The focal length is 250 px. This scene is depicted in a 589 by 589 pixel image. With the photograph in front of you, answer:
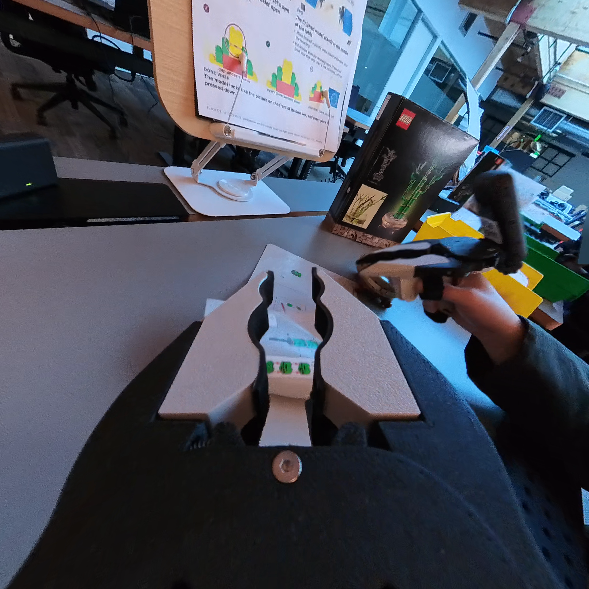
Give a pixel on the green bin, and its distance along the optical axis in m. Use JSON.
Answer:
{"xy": [554, 277], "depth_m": 0.729}

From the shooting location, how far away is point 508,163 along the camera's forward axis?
3.739 feet

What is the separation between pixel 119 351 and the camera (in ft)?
0.737

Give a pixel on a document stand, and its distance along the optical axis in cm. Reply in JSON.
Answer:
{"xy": [229, 194], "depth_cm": 49.0}

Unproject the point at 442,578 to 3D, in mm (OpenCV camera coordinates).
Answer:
(22, 43, 38)

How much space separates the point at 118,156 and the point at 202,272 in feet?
6.640

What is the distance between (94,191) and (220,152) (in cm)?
242.4

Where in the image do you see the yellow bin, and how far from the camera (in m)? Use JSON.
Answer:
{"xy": [510, 286], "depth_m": 0.513}

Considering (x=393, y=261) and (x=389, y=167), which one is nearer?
(x=393, y=261)

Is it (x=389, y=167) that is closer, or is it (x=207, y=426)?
(x=207, y=426)

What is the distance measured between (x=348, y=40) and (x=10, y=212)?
538 millimetres

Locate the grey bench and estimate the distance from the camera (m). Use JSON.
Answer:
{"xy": [95, 286], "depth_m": 0.259}

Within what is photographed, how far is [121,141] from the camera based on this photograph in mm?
1899

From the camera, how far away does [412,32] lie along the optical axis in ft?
15.473

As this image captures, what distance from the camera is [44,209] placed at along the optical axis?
0.989ft

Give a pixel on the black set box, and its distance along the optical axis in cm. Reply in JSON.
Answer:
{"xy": [398, 172], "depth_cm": 48.6}

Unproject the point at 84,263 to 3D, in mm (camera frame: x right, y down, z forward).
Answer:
(-231, -34, 273)

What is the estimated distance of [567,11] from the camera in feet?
13.181

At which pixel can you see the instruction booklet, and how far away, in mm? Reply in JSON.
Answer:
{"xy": [288, 306], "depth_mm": 331}

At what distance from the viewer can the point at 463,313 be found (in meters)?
0.317

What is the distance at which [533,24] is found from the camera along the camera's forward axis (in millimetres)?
4290

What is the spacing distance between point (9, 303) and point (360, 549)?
0.318 meters

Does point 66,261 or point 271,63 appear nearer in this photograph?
point 66,261
